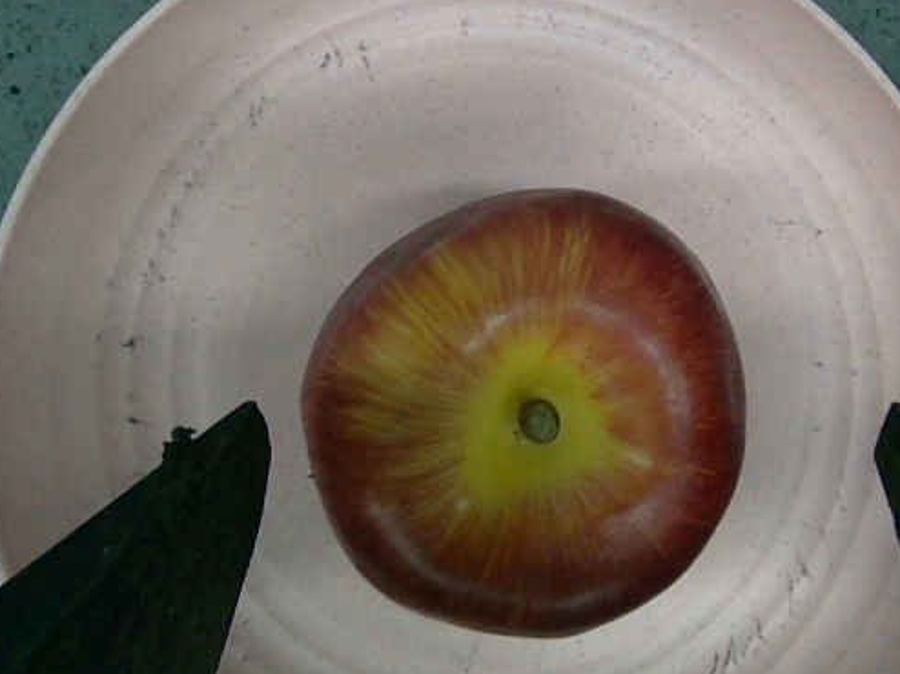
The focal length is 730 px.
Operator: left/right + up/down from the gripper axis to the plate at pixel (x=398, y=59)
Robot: It's 0.035 metres to the left and 0.027 metres up in the gripper's frame.
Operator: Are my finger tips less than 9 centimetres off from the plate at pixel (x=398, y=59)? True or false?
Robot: False
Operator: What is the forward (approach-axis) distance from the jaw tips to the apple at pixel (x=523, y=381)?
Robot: 0.008 metres ahead.
